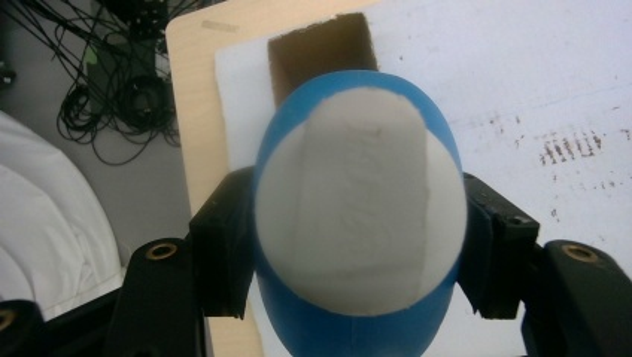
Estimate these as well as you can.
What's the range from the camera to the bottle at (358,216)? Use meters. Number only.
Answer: 0.068
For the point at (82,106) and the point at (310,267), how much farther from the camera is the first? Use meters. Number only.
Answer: 1.274
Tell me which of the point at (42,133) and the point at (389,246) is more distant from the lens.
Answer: point at (42,133)
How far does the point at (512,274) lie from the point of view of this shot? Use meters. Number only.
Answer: 0.078
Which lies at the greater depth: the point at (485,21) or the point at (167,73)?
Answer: point at (167,73)
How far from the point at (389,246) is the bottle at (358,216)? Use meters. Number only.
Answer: 0.009
